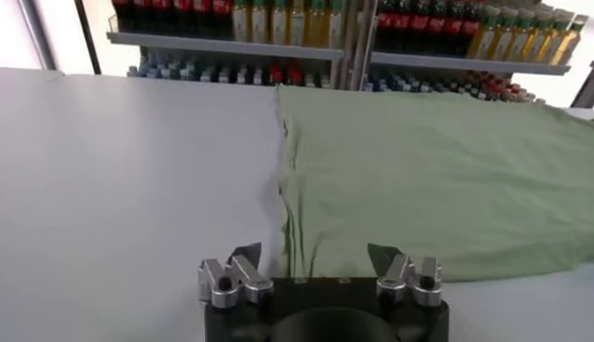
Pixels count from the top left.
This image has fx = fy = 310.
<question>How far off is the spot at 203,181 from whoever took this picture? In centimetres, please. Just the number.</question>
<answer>30.9</answer>
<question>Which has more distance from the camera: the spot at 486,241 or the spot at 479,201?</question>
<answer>spot at 479,201</answer>
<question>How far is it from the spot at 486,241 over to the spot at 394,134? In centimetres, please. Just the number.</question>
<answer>20.9</answer>
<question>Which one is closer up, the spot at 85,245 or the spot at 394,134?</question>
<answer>spot at 85,245</answer>
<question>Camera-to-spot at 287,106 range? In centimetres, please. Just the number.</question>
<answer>47.5</answer>
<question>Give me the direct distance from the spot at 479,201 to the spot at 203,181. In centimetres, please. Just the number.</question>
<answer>28.7</answer>
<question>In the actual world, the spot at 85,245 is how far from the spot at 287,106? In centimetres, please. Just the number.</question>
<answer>32.5</answer>
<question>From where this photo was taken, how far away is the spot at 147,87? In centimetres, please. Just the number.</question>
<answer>49.2</answer>
